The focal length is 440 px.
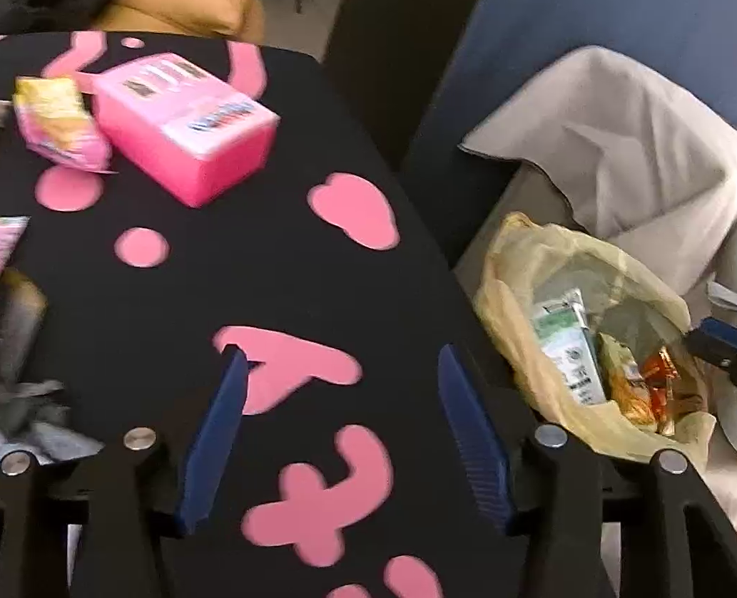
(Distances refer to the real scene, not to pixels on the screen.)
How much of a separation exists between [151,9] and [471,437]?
0.545 metres

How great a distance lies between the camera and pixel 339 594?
15.7 cm

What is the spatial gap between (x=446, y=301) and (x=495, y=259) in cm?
4.9

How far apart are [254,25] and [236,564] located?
0.558 m

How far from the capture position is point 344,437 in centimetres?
20.4

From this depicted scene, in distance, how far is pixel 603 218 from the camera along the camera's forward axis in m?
0.419

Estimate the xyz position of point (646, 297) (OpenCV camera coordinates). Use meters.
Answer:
(0.266, 0.006, 0.360)

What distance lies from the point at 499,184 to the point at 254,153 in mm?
436

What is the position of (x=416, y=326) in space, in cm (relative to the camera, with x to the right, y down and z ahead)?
(2.9, 1.7, 26.3)

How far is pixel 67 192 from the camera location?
21.3cm

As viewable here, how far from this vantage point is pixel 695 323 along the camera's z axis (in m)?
0.404

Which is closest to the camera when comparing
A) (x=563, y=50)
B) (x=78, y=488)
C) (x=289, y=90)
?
(x=78, y=488)

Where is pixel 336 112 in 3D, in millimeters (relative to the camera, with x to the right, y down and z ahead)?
(-29, -173, 380)

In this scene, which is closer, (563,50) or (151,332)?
(151,332)

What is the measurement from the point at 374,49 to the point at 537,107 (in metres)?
0.295

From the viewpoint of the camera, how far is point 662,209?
0.362 metres

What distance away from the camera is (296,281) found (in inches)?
9.77

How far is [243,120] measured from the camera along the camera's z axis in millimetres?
243

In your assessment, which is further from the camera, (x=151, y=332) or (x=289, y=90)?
(x=289, y=90)

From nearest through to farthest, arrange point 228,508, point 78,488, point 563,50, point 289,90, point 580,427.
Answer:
point 78,488
point 228,508
point 580,427
point 289,90
point 563,50

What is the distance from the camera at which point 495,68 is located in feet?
1.447

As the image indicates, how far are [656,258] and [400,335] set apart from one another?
287mm

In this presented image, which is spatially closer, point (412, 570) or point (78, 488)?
point (78, 488)
